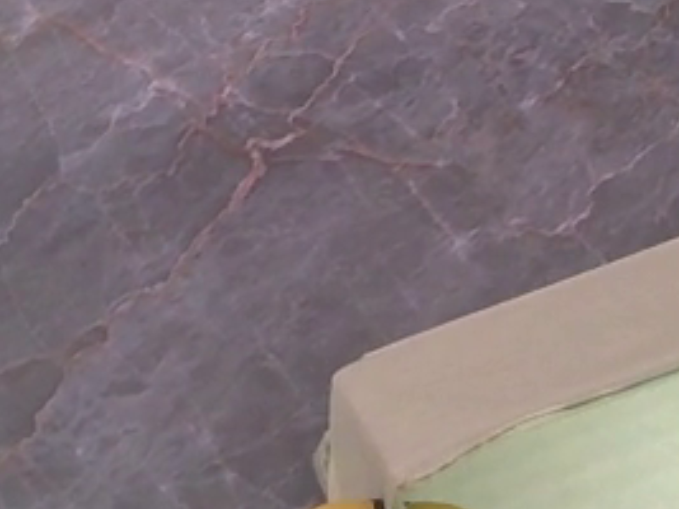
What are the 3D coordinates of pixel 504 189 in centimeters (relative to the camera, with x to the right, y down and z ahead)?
(4.0, -1.6, 23.8)

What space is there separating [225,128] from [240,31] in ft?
0.08

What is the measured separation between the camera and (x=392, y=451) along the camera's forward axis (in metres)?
0.09

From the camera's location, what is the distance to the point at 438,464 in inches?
3.39

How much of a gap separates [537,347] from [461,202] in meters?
0.14

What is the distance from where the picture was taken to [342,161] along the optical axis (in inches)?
9.44

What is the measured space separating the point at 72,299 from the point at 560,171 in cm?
11.9

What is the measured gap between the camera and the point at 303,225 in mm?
237

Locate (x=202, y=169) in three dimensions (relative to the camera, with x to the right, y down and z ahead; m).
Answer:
(-0.033, -0.021, 0.240)

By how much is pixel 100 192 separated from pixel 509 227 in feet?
0.32

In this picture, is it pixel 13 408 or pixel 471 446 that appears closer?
pixel 471 446

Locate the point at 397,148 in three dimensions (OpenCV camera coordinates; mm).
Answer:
(14, -26, 240)

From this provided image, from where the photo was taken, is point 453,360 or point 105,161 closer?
point 453,360

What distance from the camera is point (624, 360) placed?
0.310ft

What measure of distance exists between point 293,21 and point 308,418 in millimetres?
97

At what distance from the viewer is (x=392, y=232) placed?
0.24 m

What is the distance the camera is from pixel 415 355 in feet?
0.32

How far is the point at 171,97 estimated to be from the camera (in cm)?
24.4

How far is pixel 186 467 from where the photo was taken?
0.743 feet

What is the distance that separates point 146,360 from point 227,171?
4.8 centimetres
